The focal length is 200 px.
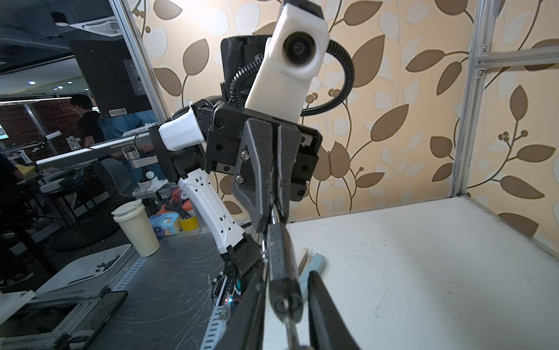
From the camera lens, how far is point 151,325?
1.615 feet

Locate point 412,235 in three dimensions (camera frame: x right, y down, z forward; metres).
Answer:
(0.383, 0.186, 0.599)

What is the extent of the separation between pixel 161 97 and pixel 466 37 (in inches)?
38.97

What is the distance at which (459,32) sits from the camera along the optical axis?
59.2cm

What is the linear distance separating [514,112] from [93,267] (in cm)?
184.6

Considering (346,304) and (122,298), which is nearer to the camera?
(346,304)

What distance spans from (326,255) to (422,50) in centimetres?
66.2

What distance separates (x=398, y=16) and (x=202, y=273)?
93.8 cm

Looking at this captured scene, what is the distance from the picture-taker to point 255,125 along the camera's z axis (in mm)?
149

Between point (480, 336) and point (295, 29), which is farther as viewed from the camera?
point (480, 336)

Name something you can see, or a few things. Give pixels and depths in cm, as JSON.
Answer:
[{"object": "thin silver stem", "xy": [292, 330], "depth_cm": 7.3}]

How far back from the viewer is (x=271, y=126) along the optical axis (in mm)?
155

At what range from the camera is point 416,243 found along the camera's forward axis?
0.57 metres

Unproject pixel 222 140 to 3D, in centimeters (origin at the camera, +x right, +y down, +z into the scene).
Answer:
(-5.5, -2.4, 16.9)

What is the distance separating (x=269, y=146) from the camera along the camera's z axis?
0.14 m

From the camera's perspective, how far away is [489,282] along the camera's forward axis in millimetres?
440

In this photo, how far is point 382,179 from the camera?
0.77 meters
